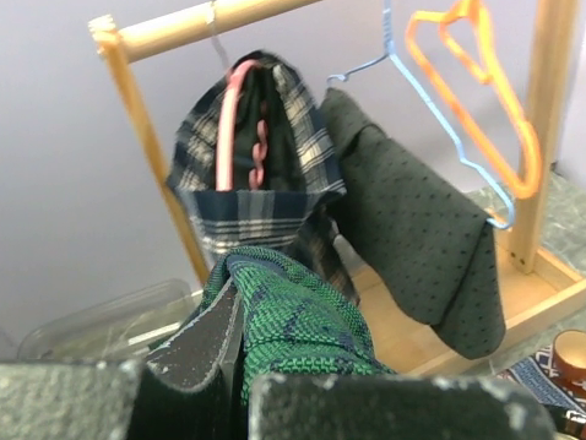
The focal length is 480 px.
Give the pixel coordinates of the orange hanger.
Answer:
(479, 86)

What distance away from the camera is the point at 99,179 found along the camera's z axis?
737 mm

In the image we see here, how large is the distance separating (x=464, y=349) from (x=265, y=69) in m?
0.395

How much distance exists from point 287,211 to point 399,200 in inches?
7.41

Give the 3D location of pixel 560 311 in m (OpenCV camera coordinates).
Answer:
(0.417, 0.143, 0.750)

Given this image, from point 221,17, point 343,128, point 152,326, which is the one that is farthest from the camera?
point 152,326

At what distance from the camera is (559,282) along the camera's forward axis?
2.601ft

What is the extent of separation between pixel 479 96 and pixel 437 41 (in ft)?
0.562

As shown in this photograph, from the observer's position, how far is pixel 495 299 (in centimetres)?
50.7

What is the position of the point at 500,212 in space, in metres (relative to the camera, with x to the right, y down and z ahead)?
(0.426, -0.015, 0.991)

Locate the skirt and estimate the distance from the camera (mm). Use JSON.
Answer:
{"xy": [302, 321], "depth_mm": 101}

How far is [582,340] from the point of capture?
26.87 inches

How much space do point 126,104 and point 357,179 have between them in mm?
313

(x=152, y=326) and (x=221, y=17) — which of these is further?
(x=152, y=326)

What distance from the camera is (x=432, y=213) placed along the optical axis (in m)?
0.511

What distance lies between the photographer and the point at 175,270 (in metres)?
0.895

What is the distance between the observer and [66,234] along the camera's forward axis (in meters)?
0.773

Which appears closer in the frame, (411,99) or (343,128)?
(343,128)

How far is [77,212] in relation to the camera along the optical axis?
75.8 cm
